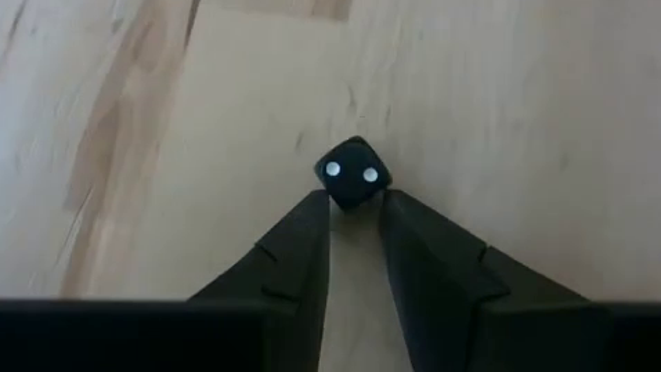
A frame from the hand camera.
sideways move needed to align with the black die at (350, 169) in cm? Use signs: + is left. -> +0.3
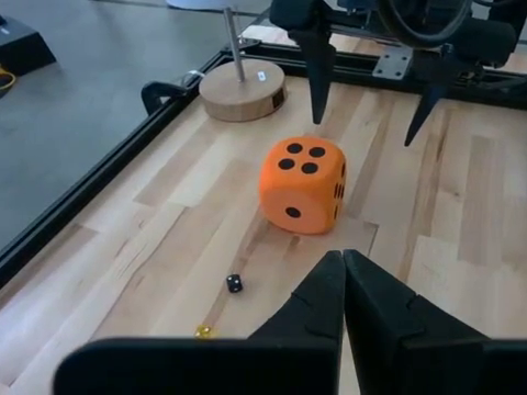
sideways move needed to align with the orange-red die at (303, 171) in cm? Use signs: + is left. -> +1.8
